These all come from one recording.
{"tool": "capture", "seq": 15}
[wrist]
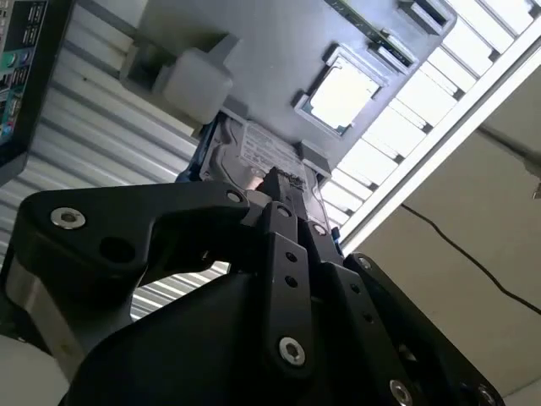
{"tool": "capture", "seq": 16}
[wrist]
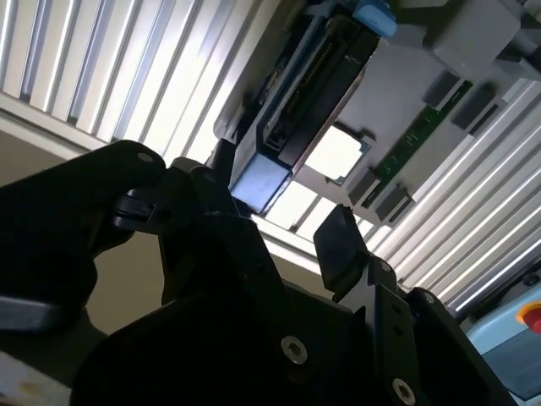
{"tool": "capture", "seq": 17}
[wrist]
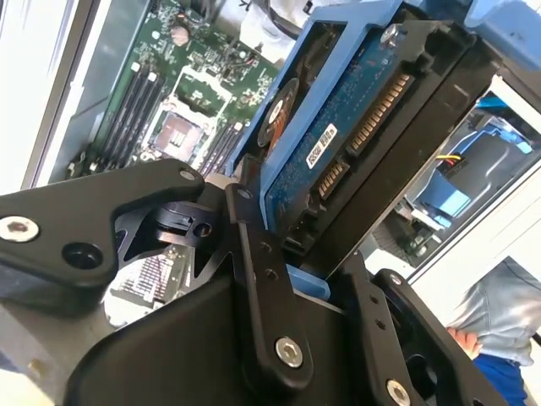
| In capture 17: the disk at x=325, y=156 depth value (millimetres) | 101 |
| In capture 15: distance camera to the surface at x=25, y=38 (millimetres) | 249 |
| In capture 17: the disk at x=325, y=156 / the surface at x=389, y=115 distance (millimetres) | 22 |
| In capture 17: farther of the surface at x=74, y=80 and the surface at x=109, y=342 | surface at x=74, y=80 |
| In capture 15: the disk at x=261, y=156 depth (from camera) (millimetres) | 249 |
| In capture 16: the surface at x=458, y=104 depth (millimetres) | 292 |
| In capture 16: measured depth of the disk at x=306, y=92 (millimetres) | 145 |
